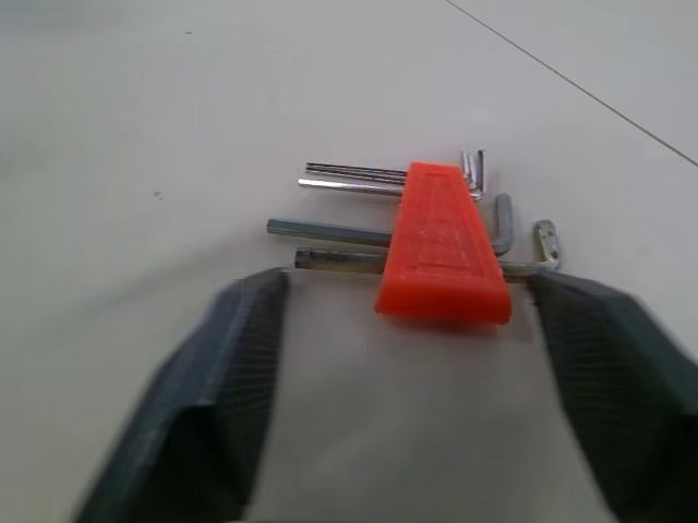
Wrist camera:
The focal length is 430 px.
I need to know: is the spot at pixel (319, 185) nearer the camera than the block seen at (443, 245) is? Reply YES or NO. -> NO
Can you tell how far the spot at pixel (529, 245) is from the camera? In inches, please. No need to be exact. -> around 4 in
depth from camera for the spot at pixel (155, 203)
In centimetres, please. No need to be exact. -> around 11 cm
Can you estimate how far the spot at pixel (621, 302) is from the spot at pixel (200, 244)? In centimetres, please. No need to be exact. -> around 9 cm
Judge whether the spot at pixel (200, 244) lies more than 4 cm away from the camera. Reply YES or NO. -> YES
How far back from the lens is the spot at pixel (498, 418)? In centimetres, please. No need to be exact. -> around 8 cm
